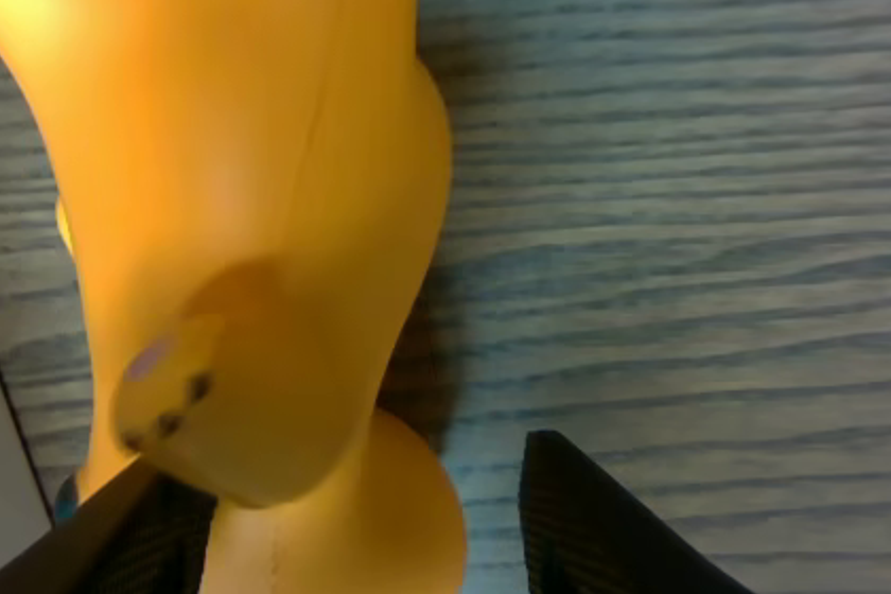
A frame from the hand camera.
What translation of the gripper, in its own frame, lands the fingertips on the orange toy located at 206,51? left: 1.7 cm, up: 5.5 cm and forward: 1.0 cm
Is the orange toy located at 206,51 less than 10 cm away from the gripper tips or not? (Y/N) Y
